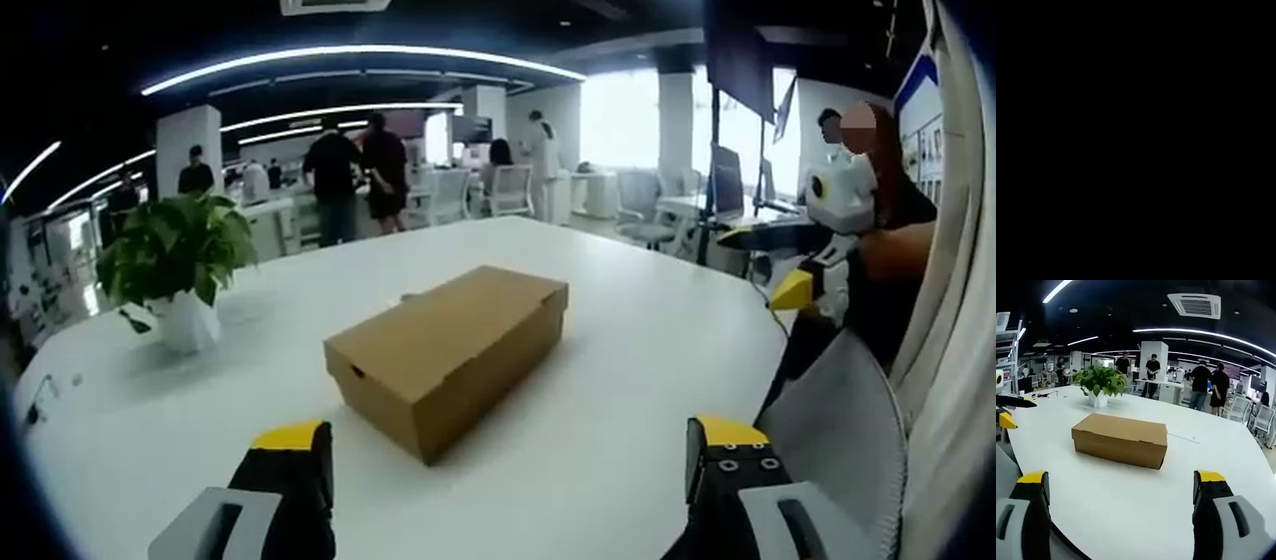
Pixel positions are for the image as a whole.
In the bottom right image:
Between the plant at pixel 1099,384 and the spot at pixel 1059,432, the distance is 423 mm.
A straight line from the spot at pixel 1077,325 to the spot at pixel 1105,444 would be 4774 mm long.
The plant at pixel 1099,384 lies at roughly 787 mm from the camera.
Looking through the camera, the spot at pixel 1059,432 is about 503 mm away.
